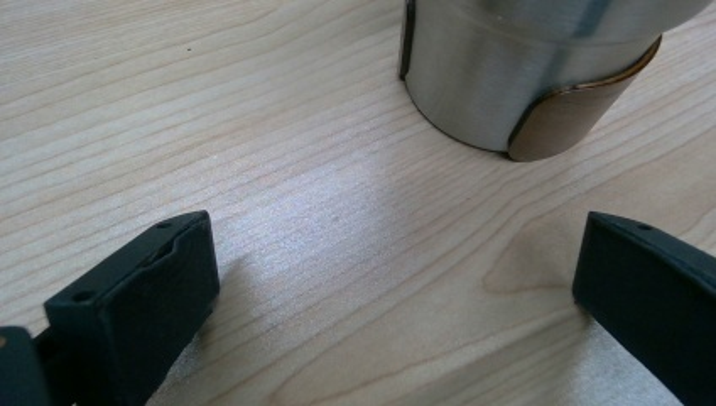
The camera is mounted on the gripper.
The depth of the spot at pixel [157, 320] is 66 millimetres.
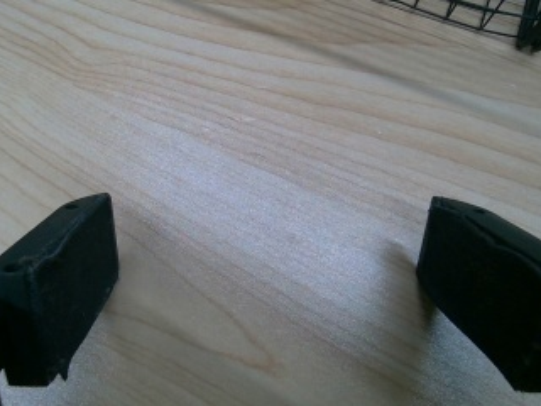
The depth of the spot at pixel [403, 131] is 126 millimetres.
